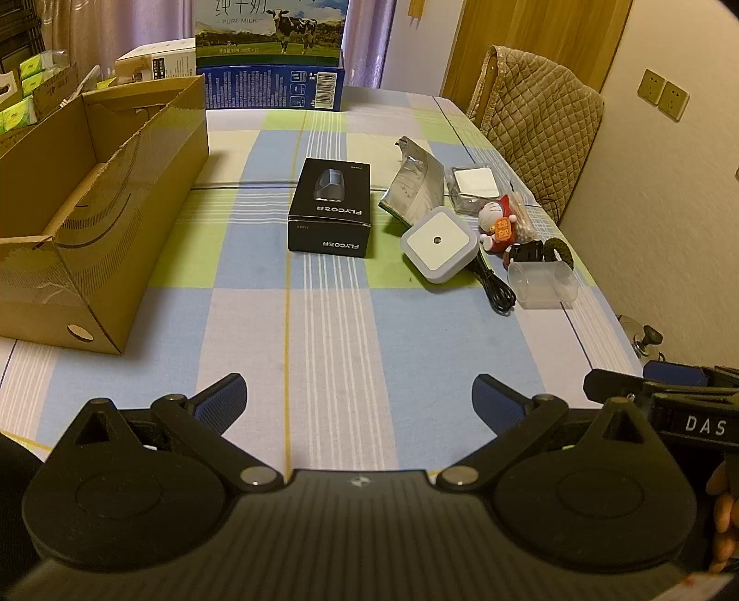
Input: The black FLYCO box @ x=329, y=213 less wide than 0.1 m?
a) No b) Yes
Output: b
Input: Distance of the cardboard box @ x=96, y=184 relative to the black FLYCO box @ x=329, y=213?
a) 0.392 m b) 0.208 m
Output: b
Input: Work out how far the cardboard box @ x=96, y=184 is from the camera's viewpoint.
a) 0.105 m b) 0.176 m
Output: b
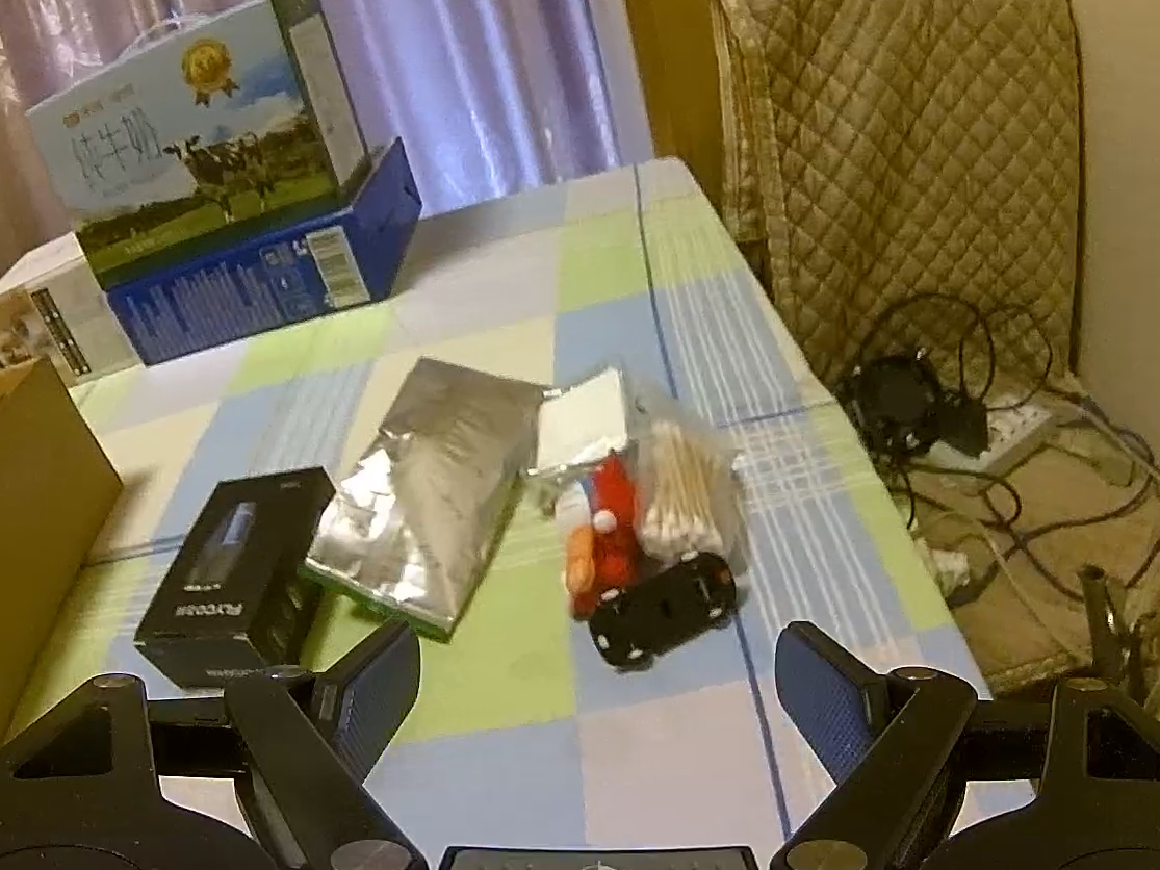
Input: The silvery plastic packet @ x=405, y=534 less wide than 0.05 m?
a) Yes b) No
Output: b
Input: Distance of the black box @ x=232, y=609 relative to the silvery plastic packet @ x=405, y=534?
a) 0.063 m b) 0.096 m
Output: b
Input: Work out how far the silvery plastic packet @ x=405, y=534 is from the camera's viewpoint.
a) 1.423 m b) 0.590 m c) 0.380 m d) 0.917 m
Output: c
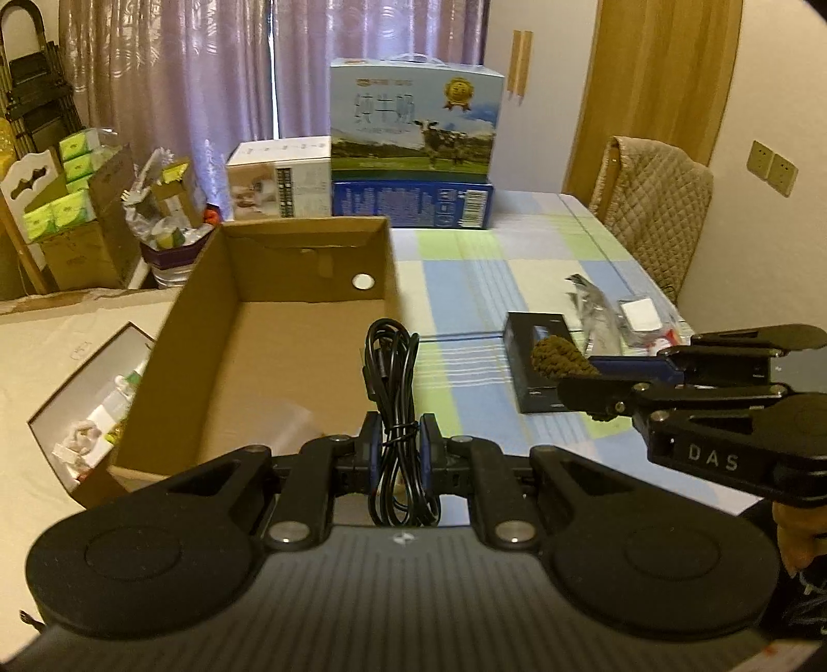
Input: Distance of the blue box @ x=409, y=203 relative to the cardboard box @ x=277, y=178?
a) 0.231 m b) 0.161 m
Output: a
Input: Work out how far the blue box @ x=409, y=203 is from the camera's viewpoint.
a) 0.297 m b) 0.646 m c) 0.137 m
Output: b
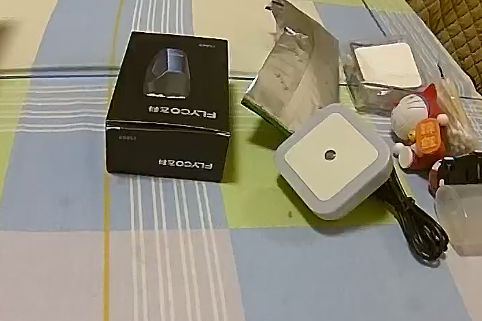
Input: Work out how far the black FLYCO box is from the camera's viewpoint.
a) 0.471 m b) 0.206 m c) 0.312 m d) 0.712 m
Output: c
